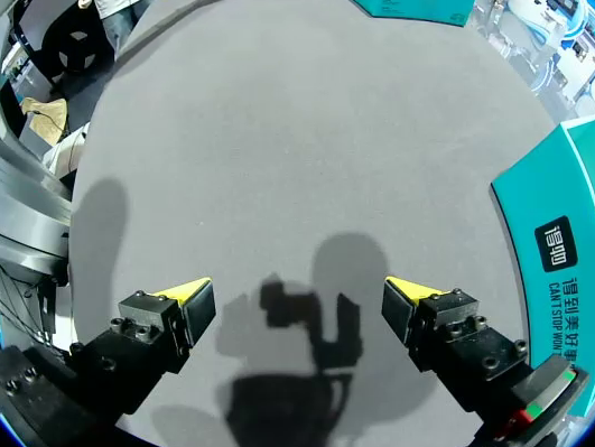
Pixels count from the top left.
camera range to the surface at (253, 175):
0.25 metres
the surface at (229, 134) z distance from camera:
0.27 metres
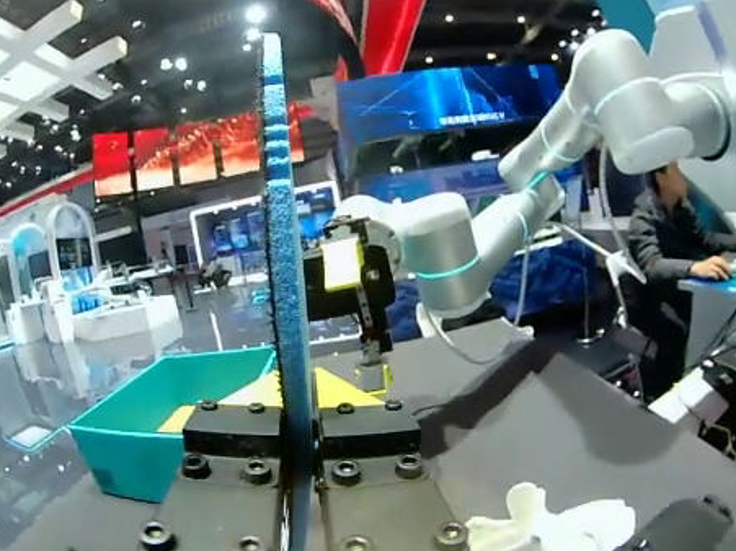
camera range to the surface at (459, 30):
4.93 metres
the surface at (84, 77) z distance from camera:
3.52 metres
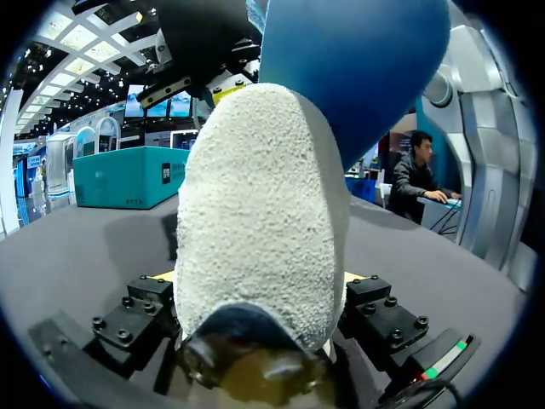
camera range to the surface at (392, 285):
0.14 metres
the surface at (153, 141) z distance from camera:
4.40 metres
